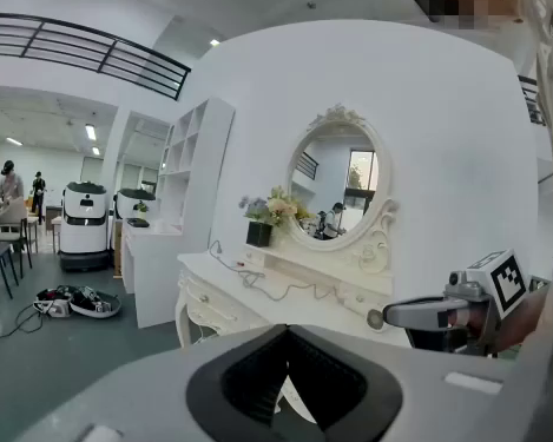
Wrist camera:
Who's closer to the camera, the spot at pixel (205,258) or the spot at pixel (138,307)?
spot at pixel (205,258)
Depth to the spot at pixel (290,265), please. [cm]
82.8
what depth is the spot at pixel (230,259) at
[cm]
88.8
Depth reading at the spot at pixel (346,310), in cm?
53.6
